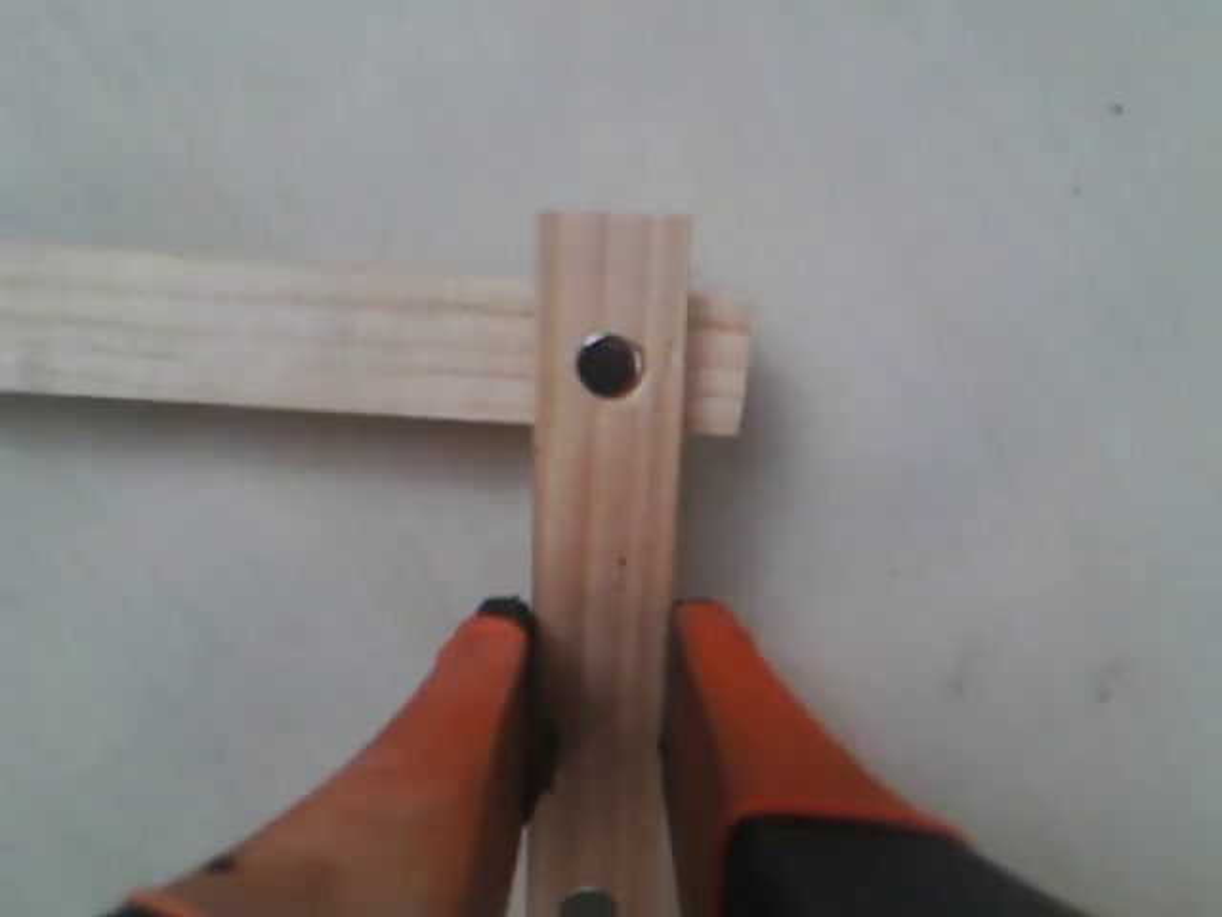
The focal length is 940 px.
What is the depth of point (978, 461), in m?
0.150
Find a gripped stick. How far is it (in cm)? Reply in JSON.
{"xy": [611, 497], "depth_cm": 10.6}
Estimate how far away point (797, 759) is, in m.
0.077
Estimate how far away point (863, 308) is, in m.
0.143
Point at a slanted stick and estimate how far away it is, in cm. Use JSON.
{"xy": [251, 346], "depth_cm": 11.3}
